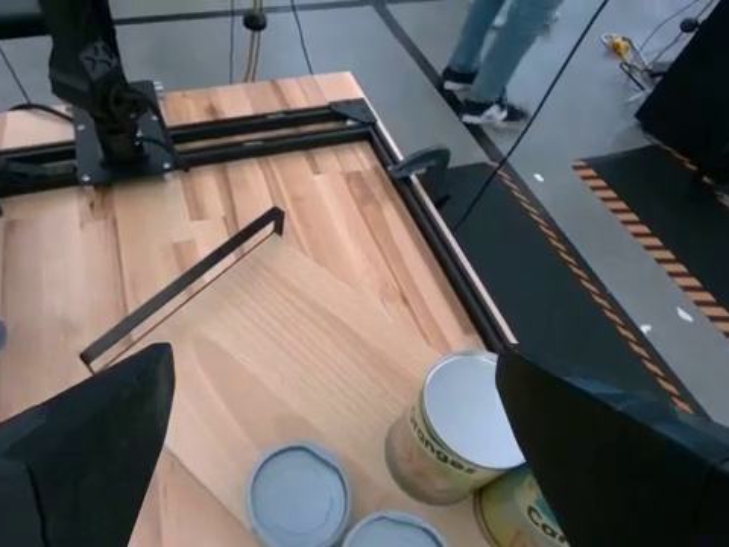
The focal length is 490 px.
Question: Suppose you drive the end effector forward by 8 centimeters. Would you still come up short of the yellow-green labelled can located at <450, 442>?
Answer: yes

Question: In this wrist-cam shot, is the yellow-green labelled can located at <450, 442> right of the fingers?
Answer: yes

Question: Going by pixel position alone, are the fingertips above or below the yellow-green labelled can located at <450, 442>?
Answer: above

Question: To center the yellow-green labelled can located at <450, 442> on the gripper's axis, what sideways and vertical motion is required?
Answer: right 7.0 centimeters; down 11.8 centimeters

